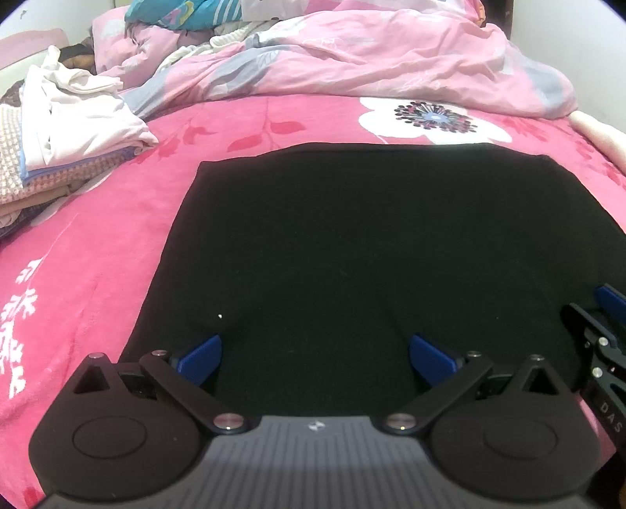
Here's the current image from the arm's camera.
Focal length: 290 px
> How far from the camera would you say the spot at (343, 299) is?
0.168 m
> how far away is the spot at (289, 298) from the camera in this shot
0.169 m
> For the spot at (237, 160) and the spot at (280, 266), which is farther from the camera?
the spot at (237, 160)
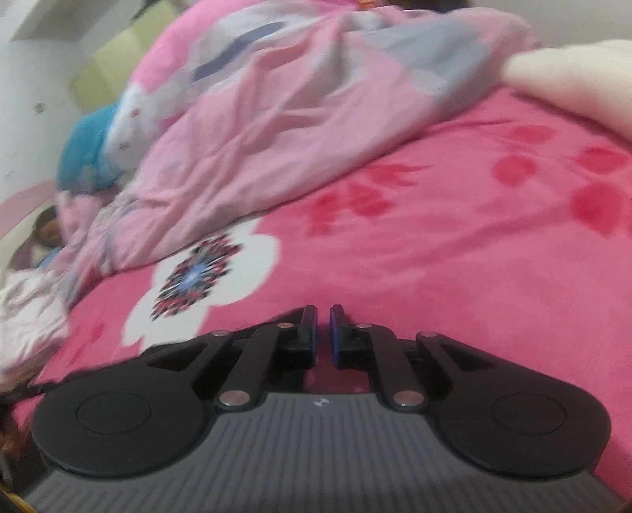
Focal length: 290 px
> How far from the camera would you say the spot at (377, 478) is?
0.034 m
> how far away is the spot at (448, 316) from the camera in this shot
0.129 m
> For the spot at (228, 270) and the spot at (275, 38), which is farther from the camera?
the spot at (275, 38)
